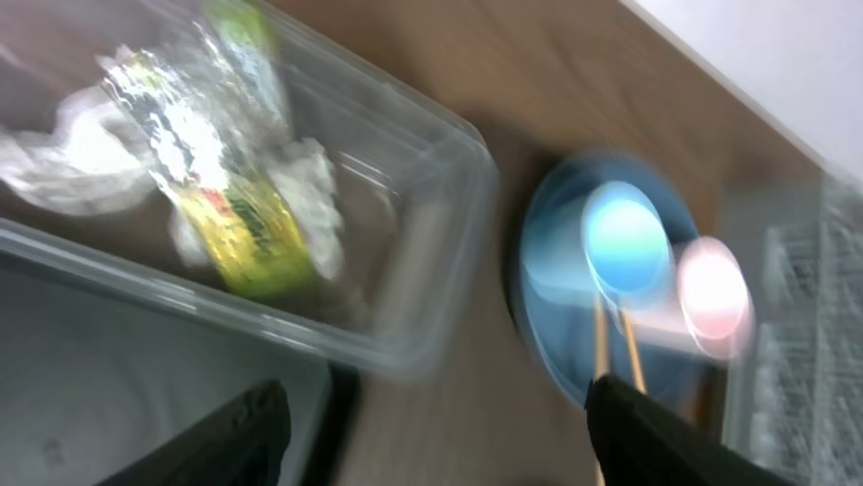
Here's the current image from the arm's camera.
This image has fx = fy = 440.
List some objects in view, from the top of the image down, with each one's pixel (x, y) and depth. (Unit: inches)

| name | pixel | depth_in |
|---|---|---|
| crumpled clear plastic bag | [93, 162] | 8.3 |
| clear plastic bin | [415, 181] | 11.7 |
| light blue cup | [611, 240] | 12.0 |
| blue bowl | [560, 335] | 14.2 |
| wooden chopstick | [634, 357] | 13.6 |
| wooden chopstick | [602, 361] | 14.6 |

